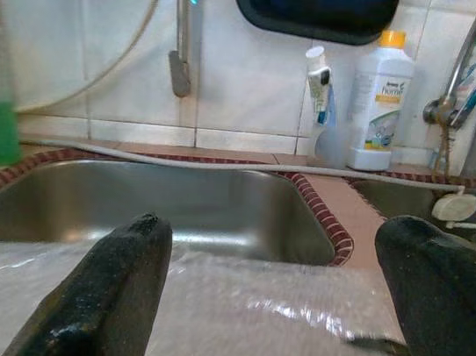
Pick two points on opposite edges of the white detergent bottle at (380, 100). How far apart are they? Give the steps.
True size ≈ 8.6 cm
Edge pixels: (351, 95), (401, 104)
Apparent size = sqrt((401 - 351)^2 + (104 - 95)^2) = 51 px
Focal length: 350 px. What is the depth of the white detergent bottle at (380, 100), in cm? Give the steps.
Depth = focal length * true size / apparent size = 350 * 8.6 / 51 = 59.0 cm
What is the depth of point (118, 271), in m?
0.07
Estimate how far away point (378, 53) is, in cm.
57.6
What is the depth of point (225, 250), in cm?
62.9
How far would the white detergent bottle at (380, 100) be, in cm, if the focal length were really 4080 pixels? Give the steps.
Depth = focal length * true size / apparent size = 4080 * 8.6 / 51 = 688.0 cm
